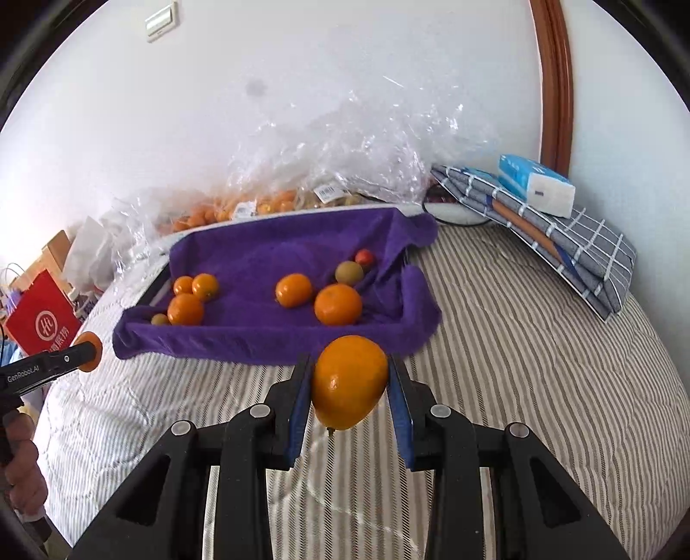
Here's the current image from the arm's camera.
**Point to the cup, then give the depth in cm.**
I don't see the cup anywhere in the frame.

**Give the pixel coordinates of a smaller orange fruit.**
x=349, y=381

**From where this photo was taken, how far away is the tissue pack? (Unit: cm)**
28.3 cm

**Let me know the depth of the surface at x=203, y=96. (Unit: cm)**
35.8 cm

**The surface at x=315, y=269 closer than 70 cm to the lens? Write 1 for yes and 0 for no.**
1

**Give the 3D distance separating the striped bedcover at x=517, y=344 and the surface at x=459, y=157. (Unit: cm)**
25.3 cm

